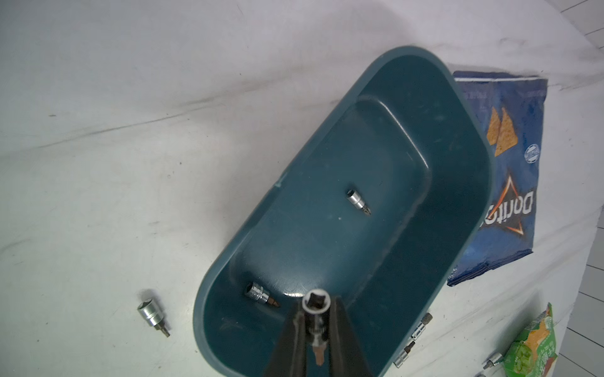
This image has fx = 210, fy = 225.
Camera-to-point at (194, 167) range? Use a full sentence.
The camera is separated from the point at (194, 167) by 6.5 inches.
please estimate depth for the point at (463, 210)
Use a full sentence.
The distance from the camera to the point at (463, 210) is 8.1 inches.
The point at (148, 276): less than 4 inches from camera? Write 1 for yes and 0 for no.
0
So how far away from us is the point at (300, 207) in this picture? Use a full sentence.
The camera is separated from the point at (300, 207) by 7.8 inches.
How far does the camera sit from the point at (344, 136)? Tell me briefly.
The point at (344, 136) sits 7.9 inches from the camera.
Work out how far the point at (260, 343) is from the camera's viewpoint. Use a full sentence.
The z-distance from the camera to the point at (260, 343) is 6.9 inches.
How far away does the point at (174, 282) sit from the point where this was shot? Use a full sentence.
Looking through the camera, the point at (174, 282) is about 6.8 inches away.
